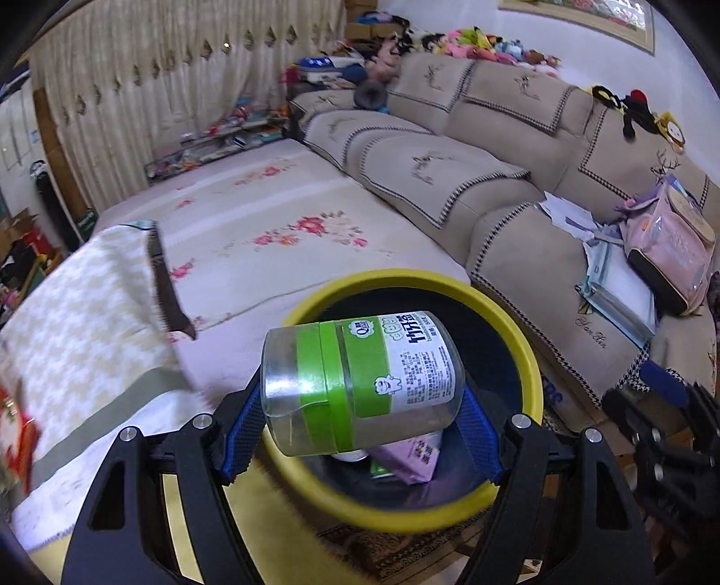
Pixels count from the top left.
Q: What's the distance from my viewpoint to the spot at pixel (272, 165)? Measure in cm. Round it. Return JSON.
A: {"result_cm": 162}
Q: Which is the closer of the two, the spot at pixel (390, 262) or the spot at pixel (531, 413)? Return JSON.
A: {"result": "spot at pixel (531, 413)"}
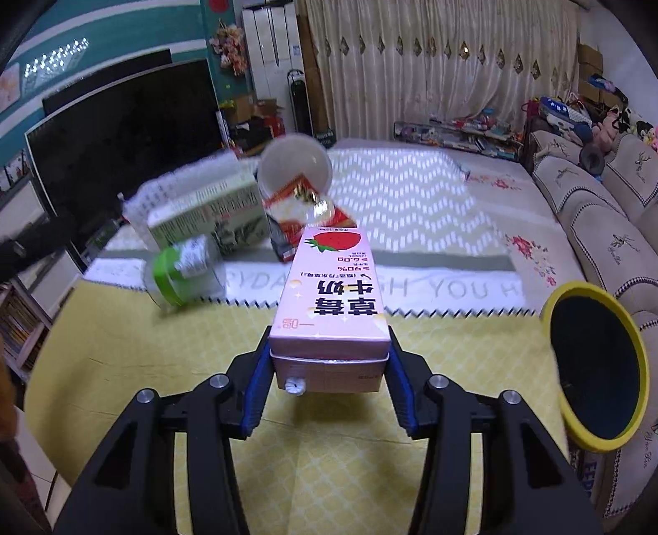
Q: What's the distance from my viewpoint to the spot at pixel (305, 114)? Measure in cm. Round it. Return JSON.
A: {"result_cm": 209}
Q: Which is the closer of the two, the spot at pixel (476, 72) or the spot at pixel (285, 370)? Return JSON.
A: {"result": "spot at pixel (285, 370)"}
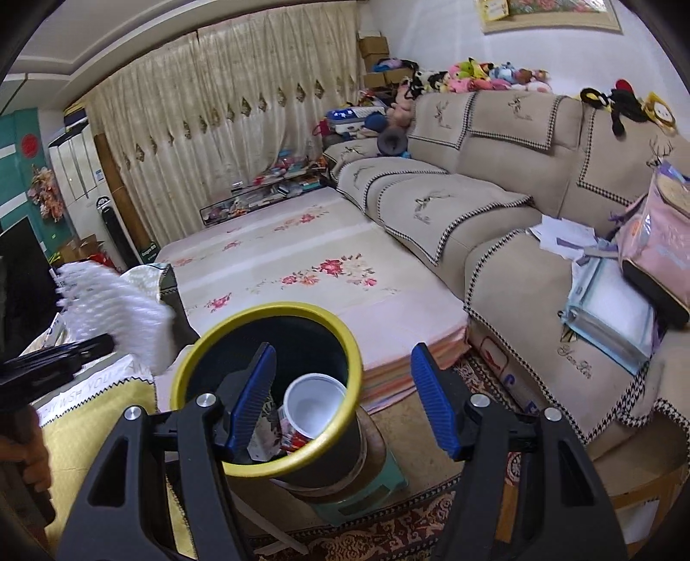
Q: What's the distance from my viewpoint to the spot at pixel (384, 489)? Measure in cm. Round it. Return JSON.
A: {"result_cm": 51}
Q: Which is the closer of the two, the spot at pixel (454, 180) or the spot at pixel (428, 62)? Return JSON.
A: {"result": "spot at pixel (454, 180)"}
